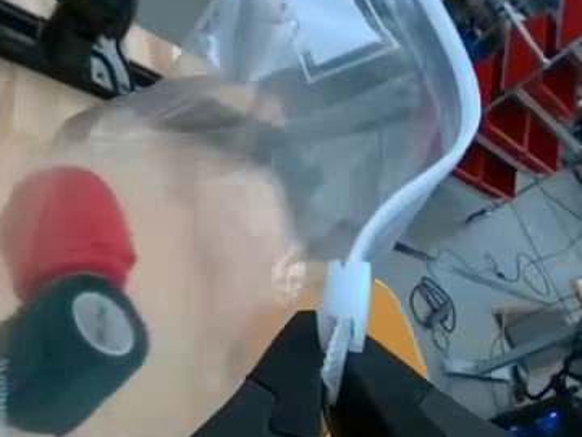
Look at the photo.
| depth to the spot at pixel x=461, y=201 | 3.8 m |
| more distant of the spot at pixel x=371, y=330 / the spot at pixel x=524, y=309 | the spot at pixel x=524, y=309 |
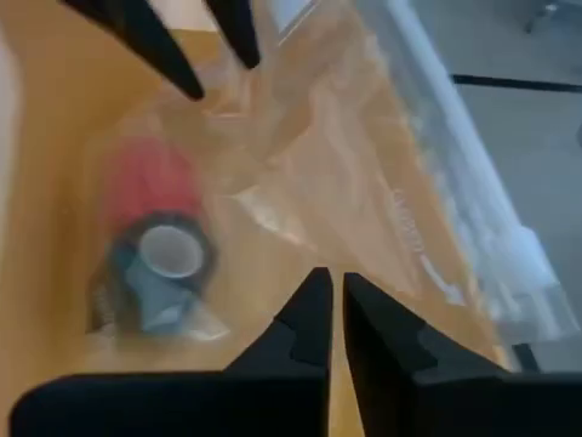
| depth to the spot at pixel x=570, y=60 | 2.2 m |
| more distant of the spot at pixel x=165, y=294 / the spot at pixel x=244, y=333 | the spot at pixel x=244, y=333 |
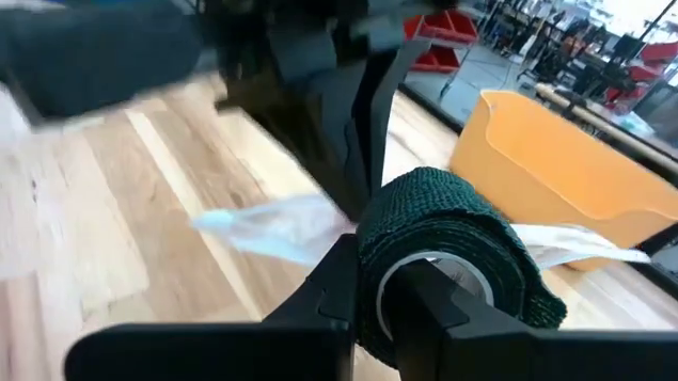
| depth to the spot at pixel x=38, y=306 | 0.2 m |
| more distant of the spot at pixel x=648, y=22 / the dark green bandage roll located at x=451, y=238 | the spot at pixel x=648, y=22 |
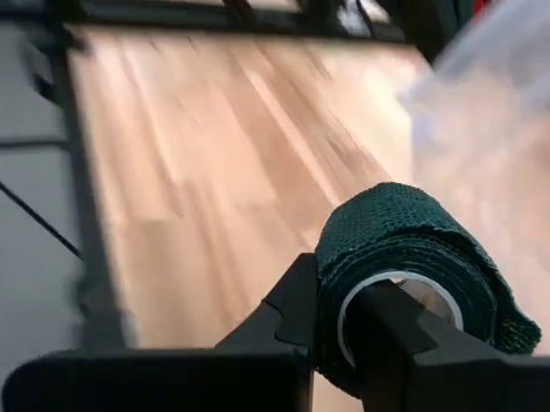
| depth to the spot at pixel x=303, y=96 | 0.5 m |
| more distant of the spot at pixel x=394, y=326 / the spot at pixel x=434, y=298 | the spot at pixel x=434, y=298 |
